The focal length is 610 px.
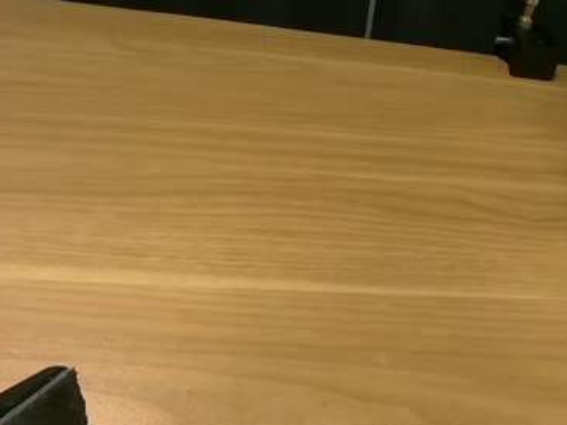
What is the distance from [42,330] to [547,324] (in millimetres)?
246

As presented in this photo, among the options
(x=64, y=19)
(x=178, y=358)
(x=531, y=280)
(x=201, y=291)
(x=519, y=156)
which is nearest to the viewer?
(x=178, y=358)

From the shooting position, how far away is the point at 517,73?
56.9 cm

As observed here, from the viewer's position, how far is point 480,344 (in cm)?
29.5

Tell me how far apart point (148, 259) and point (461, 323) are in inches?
6.45

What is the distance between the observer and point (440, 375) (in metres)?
0.278

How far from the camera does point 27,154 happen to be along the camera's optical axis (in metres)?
0.384

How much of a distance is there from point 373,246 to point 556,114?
0.904 feet

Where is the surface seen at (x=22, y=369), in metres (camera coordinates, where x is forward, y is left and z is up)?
(0.267, 0.106, -0.064)

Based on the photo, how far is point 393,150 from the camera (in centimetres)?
43.5

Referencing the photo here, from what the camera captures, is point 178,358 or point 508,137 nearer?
point 178,358

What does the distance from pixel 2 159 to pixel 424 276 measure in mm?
254

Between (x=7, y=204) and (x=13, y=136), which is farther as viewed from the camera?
(x=13, y=136)

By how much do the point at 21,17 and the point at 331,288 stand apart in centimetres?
38.6

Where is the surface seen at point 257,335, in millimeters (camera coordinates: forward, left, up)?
(290, 11, -57)

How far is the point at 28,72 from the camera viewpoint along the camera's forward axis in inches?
18.29

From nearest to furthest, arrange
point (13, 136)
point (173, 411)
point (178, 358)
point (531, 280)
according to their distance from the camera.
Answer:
1. point (173, 411)
2. point (178, 358)
3. point (531, 280)
4. point (13, 136)

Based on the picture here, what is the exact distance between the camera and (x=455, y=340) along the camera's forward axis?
297 millimetres

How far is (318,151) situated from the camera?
423 millimetres

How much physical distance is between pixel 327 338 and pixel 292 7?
0.476 metres

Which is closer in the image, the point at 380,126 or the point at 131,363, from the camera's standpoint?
the point at 131,363

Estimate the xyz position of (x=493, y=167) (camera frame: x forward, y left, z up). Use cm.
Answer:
(43.0, -15.3, 3.3)

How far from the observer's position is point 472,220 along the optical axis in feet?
1.237
